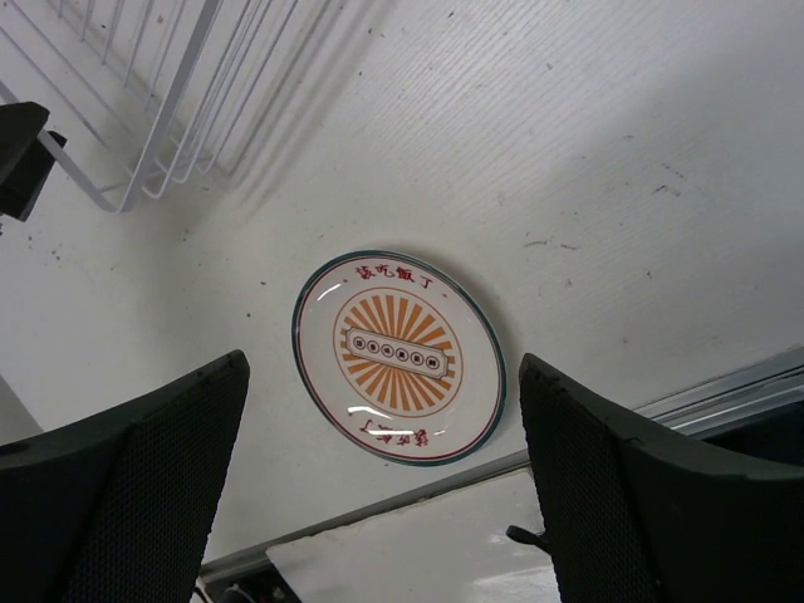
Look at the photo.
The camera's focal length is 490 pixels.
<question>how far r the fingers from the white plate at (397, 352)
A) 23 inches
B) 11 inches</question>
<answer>B</answer>
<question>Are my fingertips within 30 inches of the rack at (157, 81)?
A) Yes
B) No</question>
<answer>A</answer>
